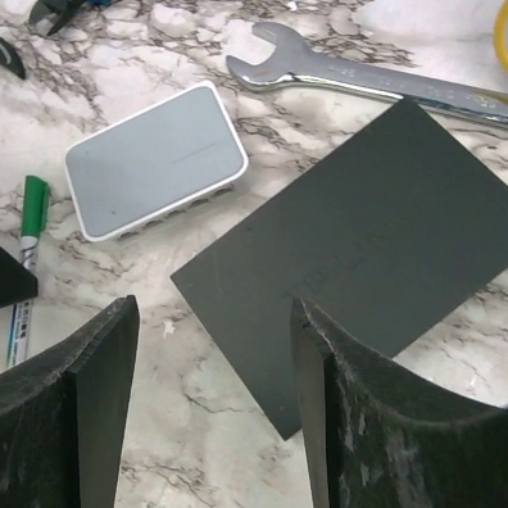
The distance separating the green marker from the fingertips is 8.4 inches.
